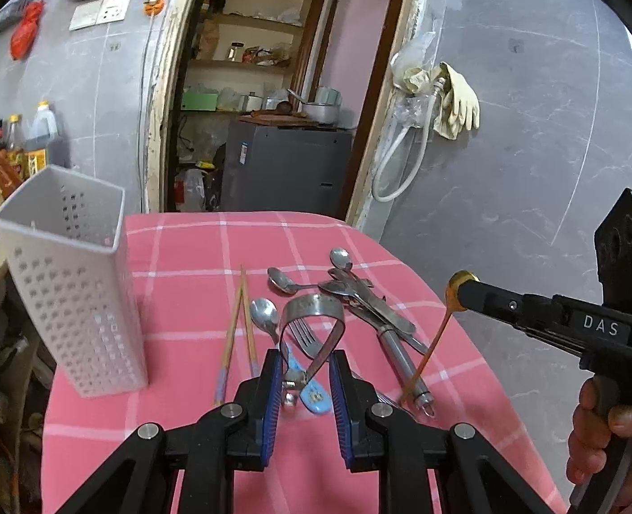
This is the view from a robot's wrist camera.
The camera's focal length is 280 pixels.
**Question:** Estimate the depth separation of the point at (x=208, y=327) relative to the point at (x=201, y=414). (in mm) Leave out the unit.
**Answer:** 84

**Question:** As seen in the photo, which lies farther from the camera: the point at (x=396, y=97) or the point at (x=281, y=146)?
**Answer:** point at (x=281, y=146)

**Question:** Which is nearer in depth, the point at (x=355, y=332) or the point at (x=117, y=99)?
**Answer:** point at (x=355, y=332)

